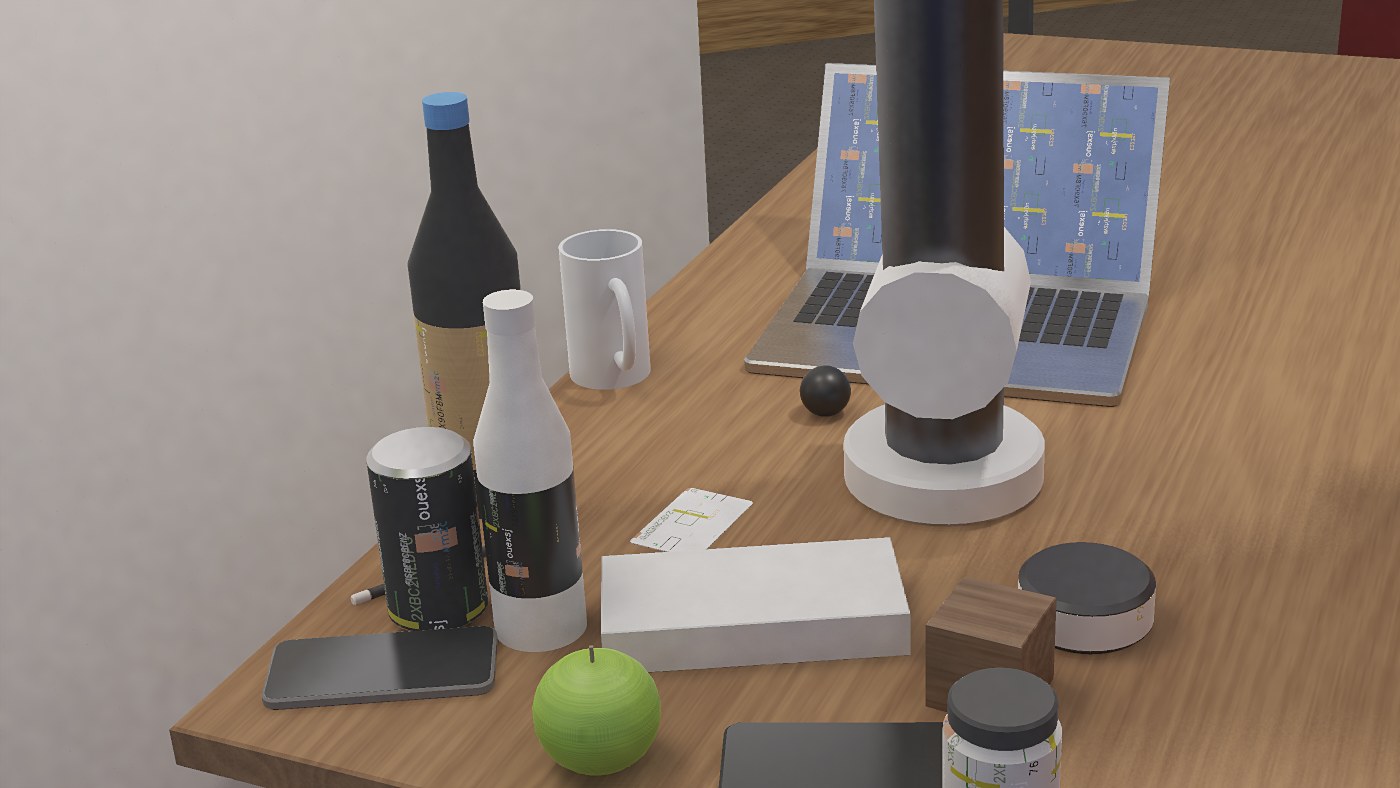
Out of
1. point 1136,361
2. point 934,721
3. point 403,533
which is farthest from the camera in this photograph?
point 1136,361

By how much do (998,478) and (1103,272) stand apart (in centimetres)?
39.9

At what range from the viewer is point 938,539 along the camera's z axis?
1326 millimetres

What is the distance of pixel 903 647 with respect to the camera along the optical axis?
47.17 inches

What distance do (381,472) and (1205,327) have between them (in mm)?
755

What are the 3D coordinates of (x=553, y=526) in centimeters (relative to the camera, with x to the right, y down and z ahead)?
(-9.1, 8.2, 119.2)

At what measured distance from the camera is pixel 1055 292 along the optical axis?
1.666 m

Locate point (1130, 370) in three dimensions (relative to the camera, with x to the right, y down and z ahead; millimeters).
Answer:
(346, -19, 1549)

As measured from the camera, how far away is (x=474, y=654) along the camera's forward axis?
3.976 ft

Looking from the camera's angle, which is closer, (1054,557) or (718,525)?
(1054,557)

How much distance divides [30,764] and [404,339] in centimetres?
62.4

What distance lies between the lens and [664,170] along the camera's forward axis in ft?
8.493

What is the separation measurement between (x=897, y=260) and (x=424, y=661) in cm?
41.1

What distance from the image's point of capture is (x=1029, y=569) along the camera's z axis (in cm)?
121.9

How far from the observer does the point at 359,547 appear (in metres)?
2.014

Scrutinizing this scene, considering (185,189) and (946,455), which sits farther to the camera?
(185,189)

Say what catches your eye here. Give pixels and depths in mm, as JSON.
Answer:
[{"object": "cube", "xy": [988, 635], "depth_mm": 1111}, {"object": "can", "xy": [1093, 595], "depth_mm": 1188}]

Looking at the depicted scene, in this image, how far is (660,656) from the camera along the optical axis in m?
1.193
